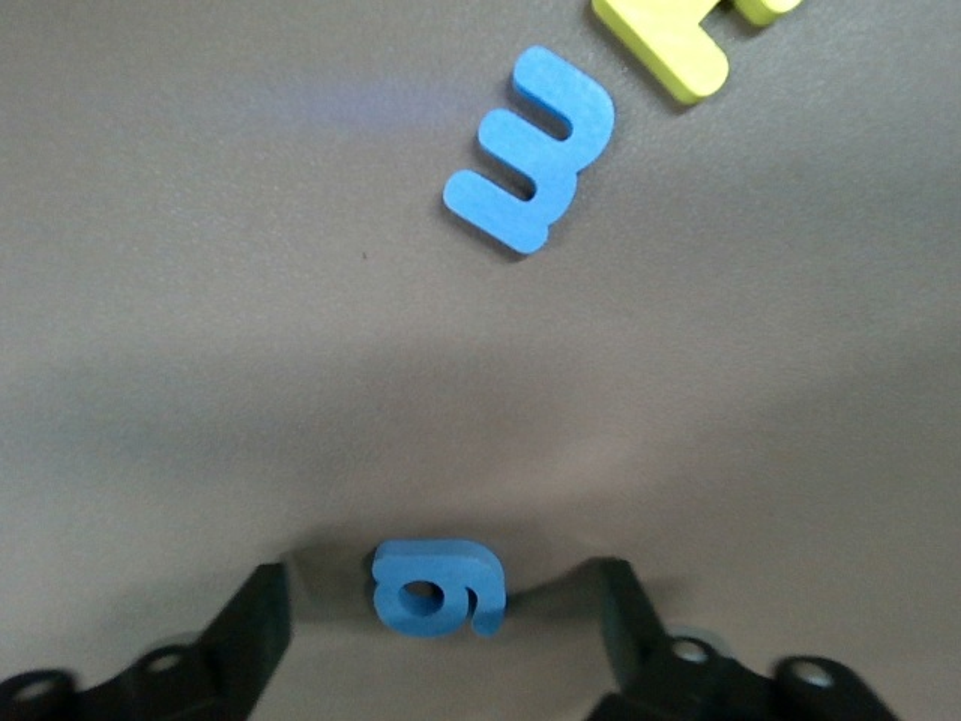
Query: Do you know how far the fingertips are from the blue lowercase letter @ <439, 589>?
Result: The blue lowercase letter @ <439, 589> is 1.4 cm away.
